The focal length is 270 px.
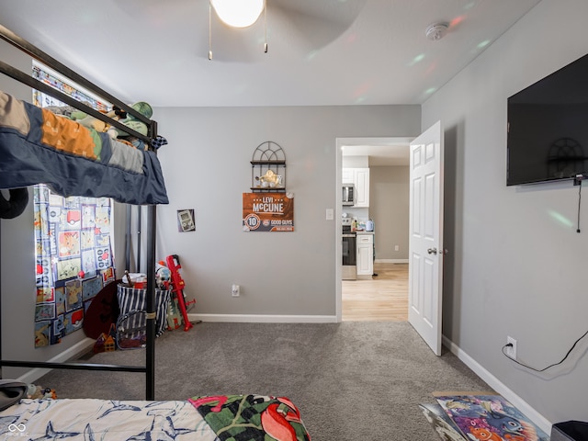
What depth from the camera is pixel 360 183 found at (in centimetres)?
554

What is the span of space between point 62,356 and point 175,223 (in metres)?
1.49

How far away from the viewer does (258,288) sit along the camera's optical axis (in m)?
3.10

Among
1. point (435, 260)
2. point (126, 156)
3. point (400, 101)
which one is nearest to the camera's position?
point (126, 156)

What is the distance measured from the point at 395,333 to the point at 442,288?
705mm

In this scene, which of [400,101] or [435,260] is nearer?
[435,260]

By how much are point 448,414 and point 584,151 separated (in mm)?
1608

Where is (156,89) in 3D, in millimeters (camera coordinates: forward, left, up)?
(2631, 1323, 1261)

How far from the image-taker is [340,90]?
2.63 m

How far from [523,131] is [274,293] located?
2550mm

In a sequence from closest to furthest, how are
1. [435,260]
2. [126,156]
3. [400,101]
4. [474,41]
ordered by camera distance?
[126,156] → [474,41] → [435,260] → [400,101]

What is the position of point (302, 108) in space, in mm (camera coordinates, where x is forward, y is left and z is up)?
(3033, -97, 1240)

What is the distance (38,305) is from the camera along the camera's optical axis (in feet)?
6.61

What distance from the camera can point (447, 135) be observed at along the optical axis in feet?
8.16

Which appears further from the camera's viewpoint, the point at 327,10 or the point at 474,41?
the point at 474,41

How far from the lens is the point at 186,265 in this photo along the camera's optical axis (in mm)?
3127

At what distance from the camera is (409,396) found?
72.2 inches

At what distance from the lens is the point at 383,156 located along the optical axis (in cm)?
565

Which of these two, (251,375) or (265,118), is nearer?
(251,375)

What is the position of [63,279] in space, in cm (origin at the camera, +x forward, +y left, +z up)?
(220, 186, -48)

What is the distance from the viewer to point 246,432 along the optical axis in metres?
0.88

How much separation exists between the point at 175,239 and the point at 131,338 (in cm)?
107

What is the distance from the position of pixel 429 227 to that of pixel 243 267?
77.3 inches
